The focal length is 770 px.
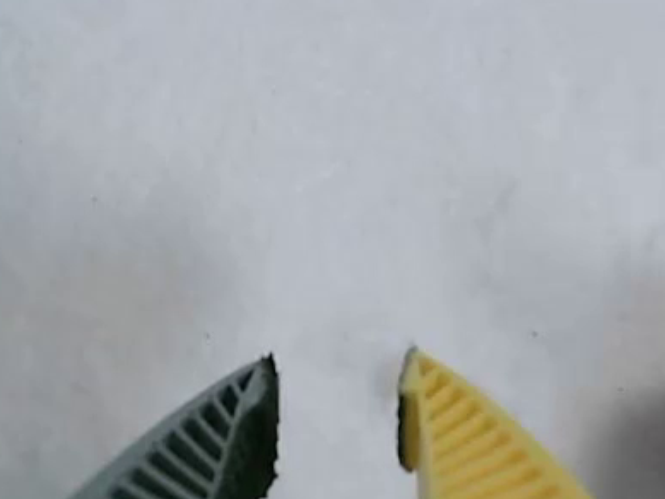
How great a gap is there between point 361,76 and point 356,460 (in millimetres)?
101

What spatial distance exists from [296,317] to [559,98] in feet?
0.315

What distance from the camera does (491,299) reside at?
0.198 m

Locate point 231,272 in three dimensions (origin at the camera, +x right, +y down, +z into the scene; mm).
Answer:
(-25, 6, 192)

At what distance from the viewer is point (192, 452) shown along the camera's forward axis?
10.3cm

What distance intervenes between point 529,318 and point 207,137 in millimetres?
95

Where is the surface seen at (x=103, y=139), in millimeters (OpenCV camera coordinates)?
(-58, -28, 196)

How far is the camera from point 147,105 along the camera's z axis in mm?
200

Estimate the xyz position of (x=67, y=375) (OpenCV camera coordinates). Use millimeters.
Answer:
(-62, 29, 181)

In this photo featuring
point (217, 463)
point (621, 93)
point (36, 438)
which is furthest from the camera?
point (621, 93)

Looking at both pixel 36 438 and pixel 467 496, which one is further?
pixel 36 438

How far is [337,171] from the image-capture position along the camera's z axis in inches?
7.93

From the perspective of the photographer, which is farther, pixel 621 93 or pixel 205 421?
pixel 621 93

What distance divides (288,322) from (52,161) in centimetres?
7.1

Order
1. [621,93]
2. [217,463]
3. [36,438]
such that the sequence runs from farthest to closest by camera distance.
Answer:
[621,93]
[36,438]
[217,463]

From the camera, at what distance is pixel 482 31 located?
0.711ft

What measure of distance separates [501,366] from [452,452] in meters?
0.085

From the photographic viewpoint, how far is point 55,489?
0.575 ft

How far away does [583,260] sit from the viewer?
204mm

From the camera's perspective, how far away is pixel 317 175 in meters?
0.201

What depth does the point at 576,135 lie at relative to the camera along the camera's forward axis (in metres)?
0.213

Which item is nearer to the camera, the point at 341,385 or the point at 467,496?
the point at 467,496

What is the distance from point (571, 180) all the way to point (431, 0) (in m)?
0.064
